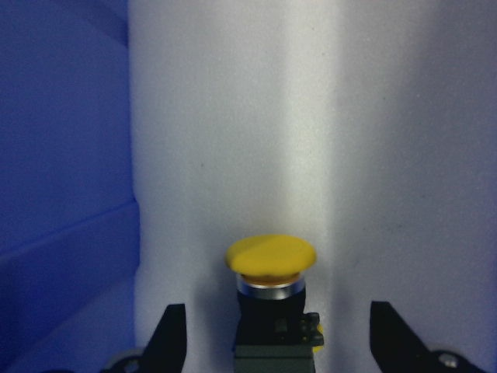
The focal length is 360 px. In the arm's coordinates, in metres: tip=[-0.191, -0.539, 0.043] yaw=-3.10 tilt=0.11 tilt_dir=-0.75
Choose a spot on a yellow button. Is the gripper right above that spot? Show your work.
Yellow button: pixel (269, 256)
Where the gripper would land: (276, 316)
Offset right in the image ~ -0.002 m
Offset up in the image ~ 0.029 m
Image right, in the arm's axes = (cos(yaw), sin(yaw)) = (cos(-3.10), sin(-3.10)) = (-0.999, -0.042)
Image up, in the arm's axes = (-sin(yaw), cos(yaw)) = (0.042, -0.999)
Move = offset right * image right + offset up * image up = -0.002 * (-0.999, -0.042) + 0.029 * (0.042, -0.999) = (0.003, -0.029) m
Goal = tip + move = (-0.191, -0.539) + (0.003, -0.029) = (-0.188, -0.568) m
Length of the move = sqrt(0.003**2 + (-0.029)**2) = 0.029 m
Lined up (within 0.02 m)? 0.029 >= 0.02, so no
